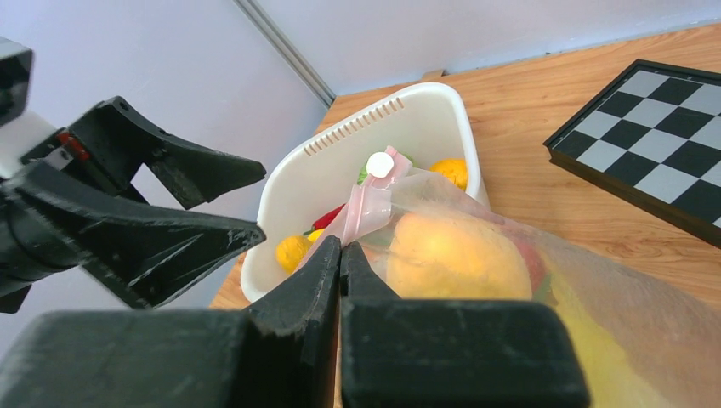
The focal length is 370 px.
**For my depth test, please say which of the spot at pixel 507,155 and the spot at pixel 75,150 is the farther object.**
The spot at pixel 507,155

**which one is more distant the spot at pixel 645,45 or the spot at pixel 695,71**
The spot at pixel 645,45

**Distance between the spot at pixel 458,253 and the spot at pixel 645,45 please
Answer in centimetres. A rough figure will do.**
57 centimeters

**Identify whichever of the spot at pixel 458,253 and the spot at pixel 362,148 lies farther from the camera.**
The spot at pixel 362,148

